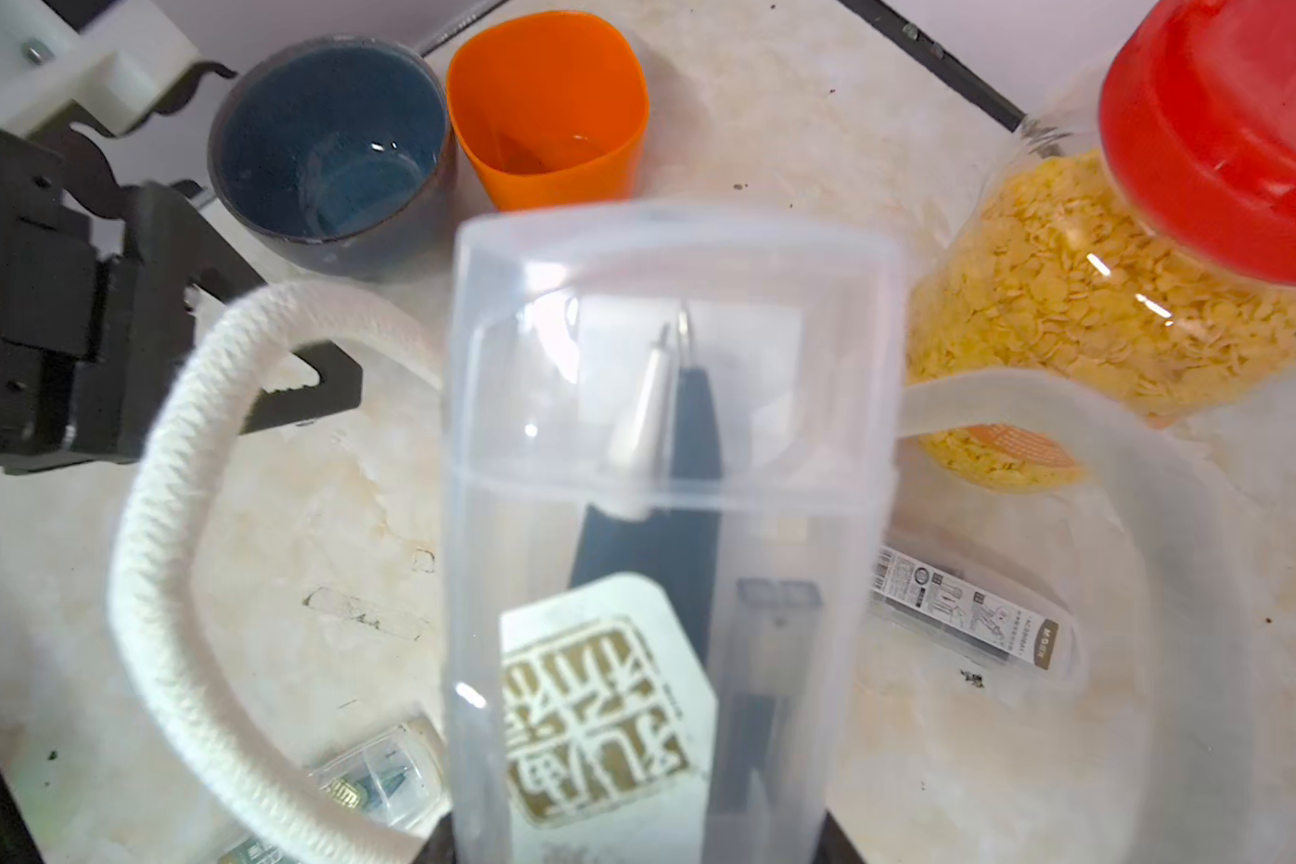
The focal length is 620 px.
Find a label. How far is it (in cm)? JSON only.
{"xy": [606, 681], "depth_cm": 6.7}
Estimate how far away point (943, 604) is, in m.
0.332
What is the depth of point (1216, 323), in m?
0.226
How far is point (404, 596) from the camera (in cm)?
35.2
